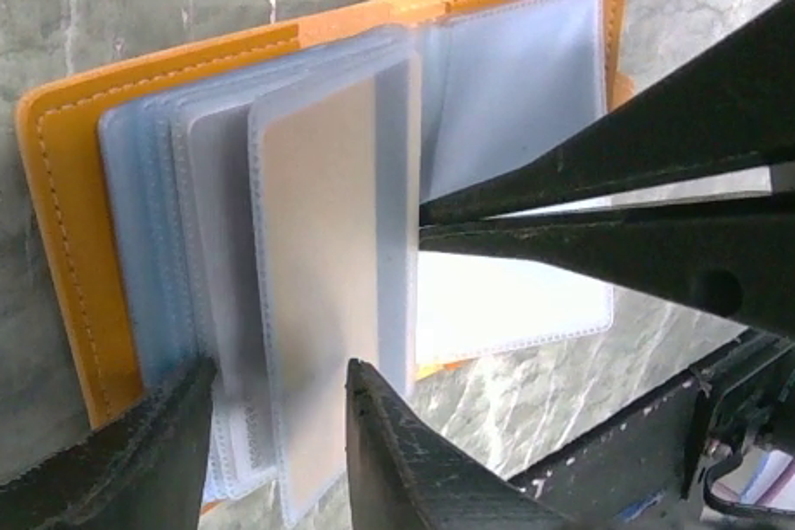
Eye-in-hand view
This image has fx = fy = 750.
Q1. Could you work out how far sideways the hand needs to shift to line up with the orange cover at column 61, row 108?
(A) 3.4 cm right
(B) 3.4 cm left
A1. B

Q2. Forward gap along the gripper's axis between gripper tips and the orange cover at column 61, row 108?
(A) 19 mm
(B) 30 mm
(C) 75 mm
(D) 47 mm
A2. A

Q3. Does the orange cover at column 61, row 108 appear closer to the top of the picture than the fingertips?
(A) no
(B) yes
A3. B

